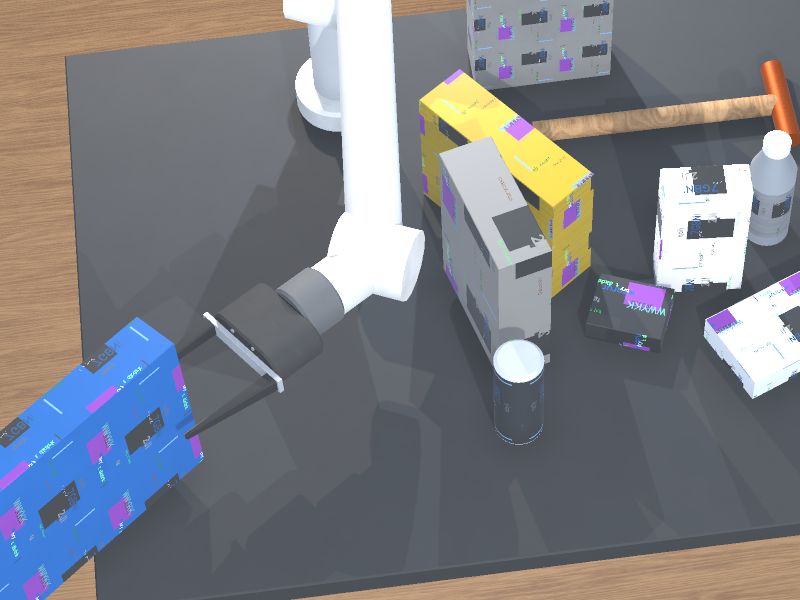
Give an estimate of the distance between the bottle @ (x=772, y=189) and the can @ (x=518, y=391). 0.38 m
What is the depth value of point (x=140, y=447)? 2.53 m
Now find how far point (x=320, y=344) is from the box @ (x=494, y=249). 0.21 m
